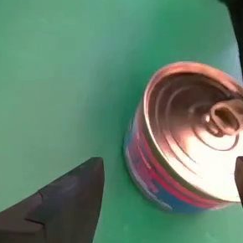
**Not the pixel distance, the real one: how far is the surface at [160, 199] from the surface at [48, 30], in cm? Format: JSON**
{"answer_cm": 14.4}

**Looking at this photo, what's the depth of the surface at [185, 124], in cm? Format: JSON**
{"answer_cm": 14.4}

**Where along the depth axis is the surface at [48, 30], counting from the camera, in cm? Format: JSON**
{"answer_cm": 20.4}

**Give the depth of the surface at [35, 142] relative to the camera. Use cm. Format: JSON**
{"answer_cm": 15.7}

